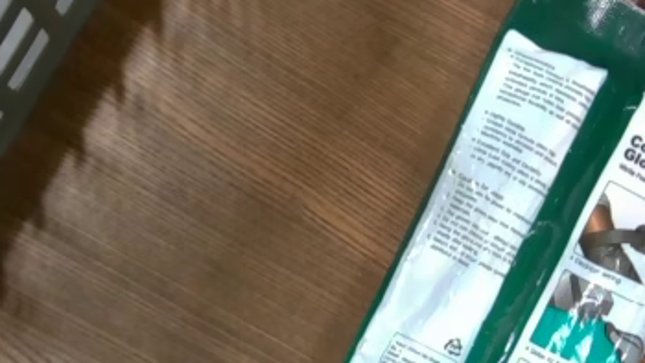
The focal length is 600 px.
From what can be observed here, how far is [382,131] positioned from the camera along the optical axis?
29.8cm

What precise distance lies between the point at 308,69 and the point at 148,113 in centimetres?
8.1

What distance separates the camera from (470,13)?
311 millimetres

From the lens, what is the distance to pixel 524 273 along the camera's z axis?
0.921ft

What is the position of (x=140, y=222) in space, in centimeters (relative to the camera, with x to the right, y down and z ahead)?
(-8.7, 2.0, 28.4)

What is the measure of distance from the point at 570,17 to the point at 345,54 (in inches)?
4.42

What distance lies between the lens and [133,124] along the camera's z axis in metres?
0.291

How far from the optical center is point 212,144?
29.2 centimetres

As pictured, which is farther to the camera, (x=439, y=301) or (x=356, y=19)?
(x=356, y=19)

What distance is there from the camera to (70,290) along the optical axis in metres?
0.277

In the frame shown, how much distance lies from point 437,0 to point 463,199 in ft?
0.340

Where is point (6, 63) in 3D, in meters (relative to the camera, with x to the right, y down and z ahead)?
(-0.126, -0.047, 0.238)

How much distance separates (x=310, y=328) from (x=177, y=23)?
0.534 ft

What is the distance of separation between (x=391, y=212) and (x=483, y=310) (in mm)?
63

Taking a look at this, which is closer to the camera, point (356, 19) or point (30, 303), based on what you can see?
point (30, 303)

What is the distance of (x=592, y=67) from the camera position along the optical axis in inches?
11.71

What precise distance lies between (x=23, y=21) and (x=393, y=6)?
0.560ft

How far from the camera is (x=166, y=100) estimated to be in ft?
0.963

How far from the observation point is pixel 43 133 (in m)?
0.287

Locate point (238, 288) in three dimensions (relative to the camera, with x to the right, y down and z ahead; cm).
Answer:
(-4.0, 5.1, 28.3)
